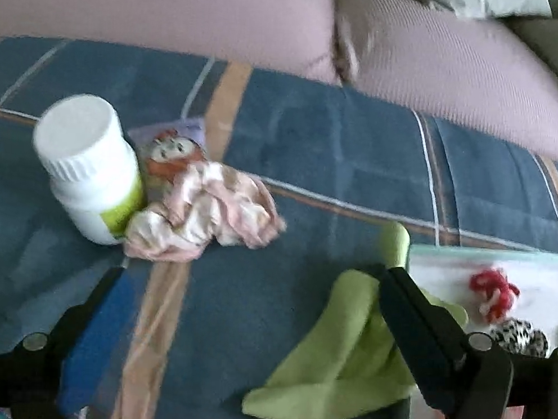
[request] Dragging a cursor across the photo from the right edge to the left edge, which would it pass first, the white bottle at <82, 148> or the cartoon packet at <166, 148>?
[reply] the cartoon packet
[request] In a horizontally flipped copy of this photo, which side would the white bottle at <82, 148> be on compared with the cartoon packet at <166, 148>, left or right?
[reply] right
